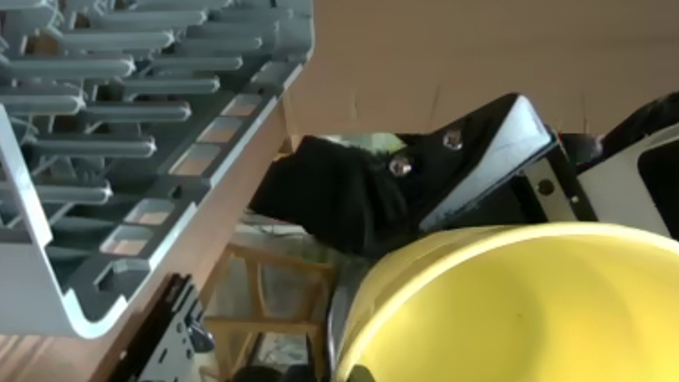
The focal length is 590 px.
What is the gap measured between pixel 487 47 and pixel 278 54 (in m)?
0.29

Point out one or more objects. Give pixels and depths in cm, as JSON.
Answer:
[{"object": "cup", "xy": [602, 364], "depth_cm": 13.4}]

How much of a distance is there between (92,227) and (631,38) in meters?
0.65

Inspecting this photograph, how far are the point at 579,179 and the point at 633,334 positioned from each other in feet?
0.29

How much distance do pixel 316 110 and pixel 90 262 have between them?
0.53m

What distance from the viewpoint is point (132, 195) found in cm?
39.2

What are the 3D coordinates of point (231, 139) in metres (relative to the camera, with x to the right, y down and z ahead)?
(-0.086, -0.041, 0.465)

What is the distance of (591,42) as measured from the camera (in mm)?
719

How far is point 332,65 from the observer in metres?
0.79

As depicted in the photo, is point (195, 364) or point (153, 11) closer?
point (153, 11)

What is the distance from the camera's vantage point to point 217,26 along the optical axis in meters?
0.54

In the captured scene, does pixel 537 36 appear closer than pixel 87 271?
No

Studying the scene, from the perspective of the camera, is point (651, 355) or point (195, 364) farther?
point (195, 364)

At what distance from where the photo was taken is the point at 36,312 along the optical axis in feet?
0.91

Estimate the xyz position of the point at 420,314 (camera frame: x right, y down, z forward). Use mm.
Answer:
(21, 32, 154)

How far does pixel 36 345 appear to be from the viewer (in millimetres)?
387

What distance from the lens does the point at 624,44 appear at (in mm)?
713

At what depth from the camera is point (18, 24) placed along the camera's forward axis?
1.124 ft
